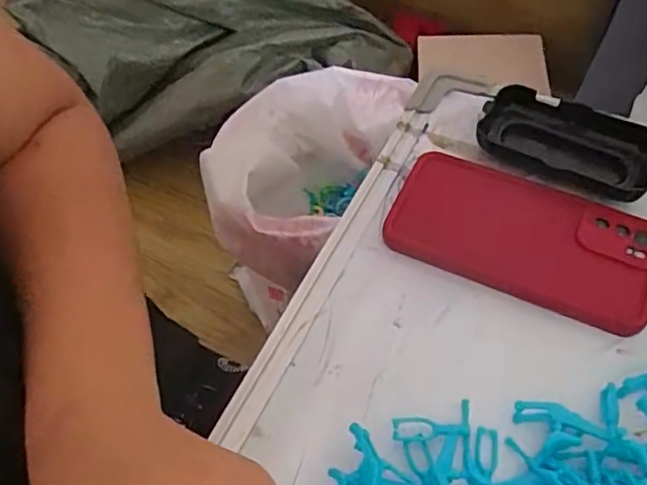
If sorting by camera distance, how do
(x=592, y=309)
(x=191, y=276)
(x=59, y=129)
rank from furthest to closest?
(x=191, y=276) → (x=59, y=129) → (x=592, y=309)

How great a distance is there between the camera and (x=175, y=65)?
1076 millimetres

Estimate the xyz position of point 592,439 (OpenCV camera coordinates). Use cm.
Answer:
(13.3, 9.8, 27.8)

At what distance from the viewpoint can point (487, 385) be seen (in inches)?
12.17

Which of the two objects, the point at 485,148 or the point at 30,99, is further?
the point at 485,148

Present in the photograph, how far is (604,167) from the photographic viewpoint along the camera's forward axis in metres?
0.38

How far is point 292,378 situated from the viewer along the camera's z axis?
12.70 inches

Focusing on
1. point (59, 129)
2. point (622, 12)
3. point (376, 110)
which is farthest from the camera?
point (622, 12)

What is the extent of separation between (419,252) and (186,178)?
79.0 centimetres

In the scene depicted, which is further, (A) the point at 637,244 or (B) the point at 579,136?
(B) the point at 579,136

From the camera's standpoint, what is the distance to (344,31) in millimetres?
1031

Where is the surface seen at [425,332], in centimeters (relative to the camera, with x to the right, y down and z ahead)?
(5.9, 5.2, 33.0)

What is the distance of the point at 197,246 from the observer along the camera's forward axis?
1024mm

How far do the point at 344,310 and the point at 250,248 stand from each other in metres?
0.27

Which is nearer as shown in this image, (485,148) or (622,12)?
(485,148)

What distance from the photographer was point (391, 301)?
34.7 centimetres

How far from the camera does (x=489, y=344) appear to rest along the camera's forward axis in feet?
1.06

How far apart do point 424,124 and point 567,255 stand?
14.0cm

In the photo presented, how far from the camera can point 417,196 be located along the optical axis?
14.62 inches

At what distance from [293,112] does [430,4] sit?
0.63 m

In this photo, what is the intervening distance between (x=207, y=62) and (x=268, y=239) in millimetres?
621

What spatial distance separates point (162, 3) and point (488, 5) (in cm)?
58.8

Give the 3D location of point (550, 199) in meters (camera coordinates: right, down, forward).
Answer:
(0.142, -0.027, 0.358)
